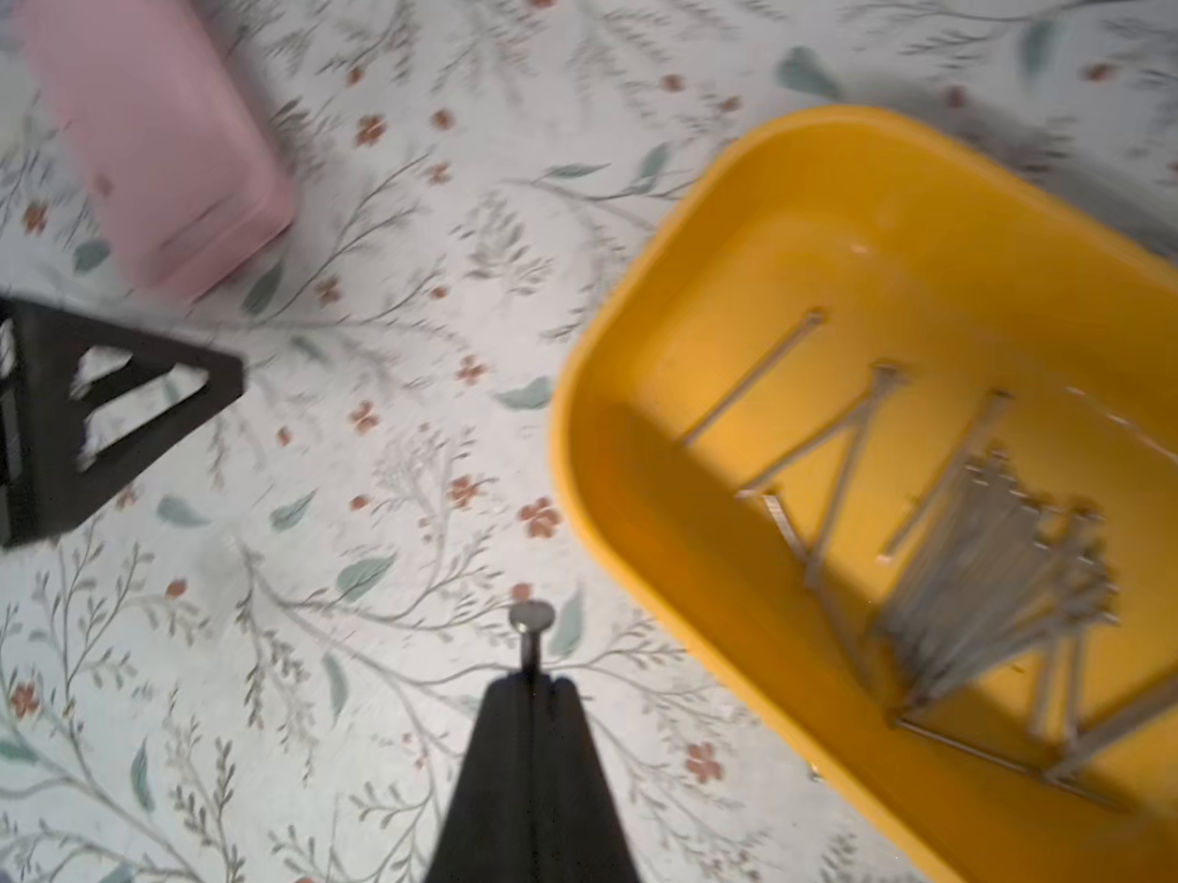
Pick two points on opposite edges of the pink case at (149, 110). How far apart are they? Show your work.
Physical size ~ 9.0 cm
Endpoints: (74, 154), (225, 68)
Apparent size = sqrt((225 - 74)**2 + (154 - 68)**2) = 174 px
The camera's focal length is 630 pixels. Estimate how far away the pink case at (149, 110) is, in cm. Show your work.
Distance from the camera = focal length * physical size / apparent size = 630 * 9.0 / 174 = 32.6 cm
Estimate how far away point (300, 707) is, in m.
0.278
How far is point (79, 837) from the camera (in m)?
0.289
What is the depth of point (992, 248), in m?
0.213
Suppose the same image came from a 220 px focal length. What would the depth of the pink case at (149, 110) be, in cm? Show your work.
Distance from the camera = focal length * physical size / apparent size = 220 * 9.0 / 174 = 11.4 cm
